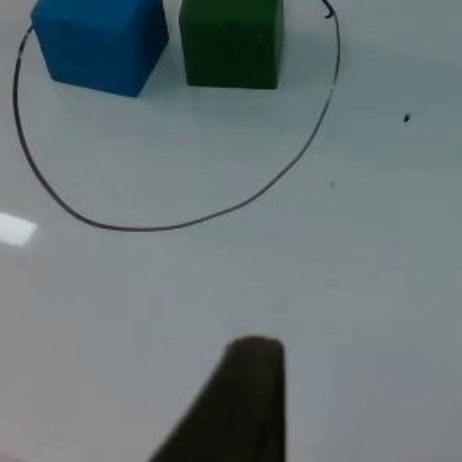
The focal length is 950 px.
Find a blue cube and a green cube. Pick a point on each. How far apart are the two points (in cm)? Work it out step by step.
Blue cube: at (102, 24), depth ≈ 47.5 cm
Green cube: at (232, 24), depth ≈ 47.4 cm
Offset across the image ≈ 6.4 cm
Depth offset = 47.5 - 47.4 = 0.1 cm
Total distance = √(offset across the image² + depth offset²) = √(6.4² + 0.1²) = 6.4 cm
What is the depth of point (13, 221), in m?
0.457
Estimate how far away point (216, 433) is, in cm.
9.2
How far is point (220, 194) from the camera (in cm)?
46.8
